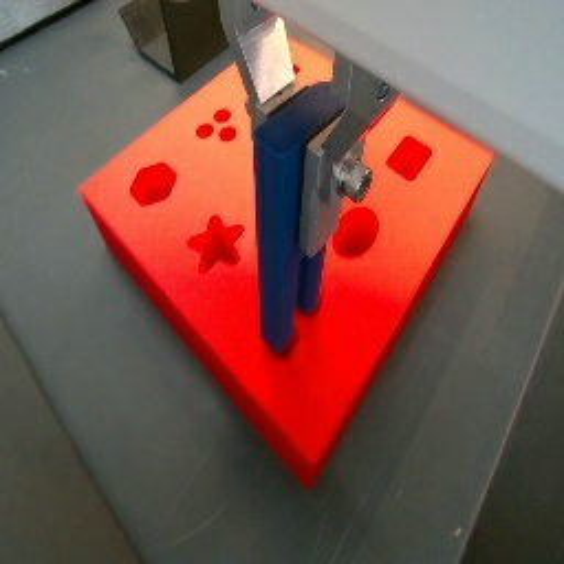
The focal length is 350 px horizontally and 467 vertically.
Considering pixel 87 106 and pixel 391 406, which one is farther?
pixel 87 106

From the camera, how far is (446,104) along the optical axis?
6.5 centimetres

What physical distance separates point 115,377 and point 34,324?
8.2 centimetres

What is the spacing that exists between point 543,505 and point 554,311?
0.449ft

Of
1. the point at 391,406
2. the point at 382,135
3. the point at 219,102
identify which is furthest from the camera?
the point at 219,102

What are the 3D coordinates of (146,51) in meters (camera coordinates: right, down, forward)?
(-0.162, -0.220, 0.430)

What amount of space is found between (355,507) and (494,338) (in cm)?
14.0

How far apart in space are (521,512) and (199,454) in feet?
0.597

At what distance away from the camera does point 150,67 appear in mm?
426

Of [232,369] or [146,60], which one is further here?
[146,60]

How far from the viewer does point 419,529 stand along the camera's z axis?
0.652ft

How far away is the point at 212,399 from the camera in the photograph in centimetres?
23.7

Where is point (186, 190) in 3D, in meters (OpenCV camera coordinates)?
(-0.066, -0.053, 0.257)

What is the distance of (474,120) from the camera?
0.063 meters

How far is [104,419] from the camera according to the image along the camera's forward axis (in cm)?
23.3

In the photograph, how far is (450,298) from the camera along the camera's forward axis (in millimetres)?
266

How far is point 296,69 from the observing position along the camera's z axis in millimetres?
323

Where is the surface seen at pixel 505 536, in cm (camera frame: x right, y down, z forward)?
(11.9, 9.8, 17.7)

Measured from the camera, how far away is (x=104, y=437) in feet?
0.749

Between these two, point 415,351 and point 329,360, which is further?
point 415,351

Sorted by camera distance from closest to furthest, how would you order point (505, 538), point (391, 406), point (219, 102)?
point (505, 538) → point (391, 406) → point (219, 102)

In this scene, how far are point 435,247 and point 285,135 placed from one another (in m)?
0.151

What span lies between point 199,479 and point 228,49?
388mm
